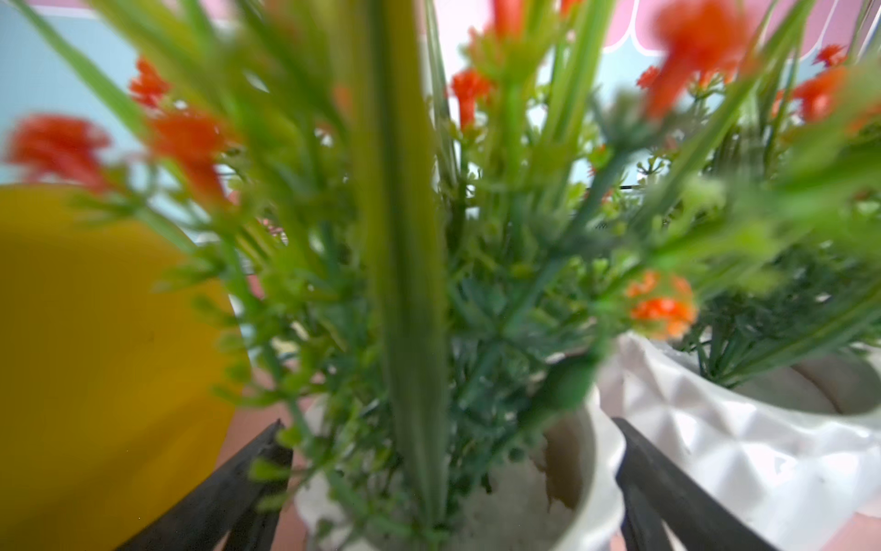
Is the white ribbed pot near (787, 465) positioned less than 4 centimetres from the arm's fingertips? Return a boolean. False
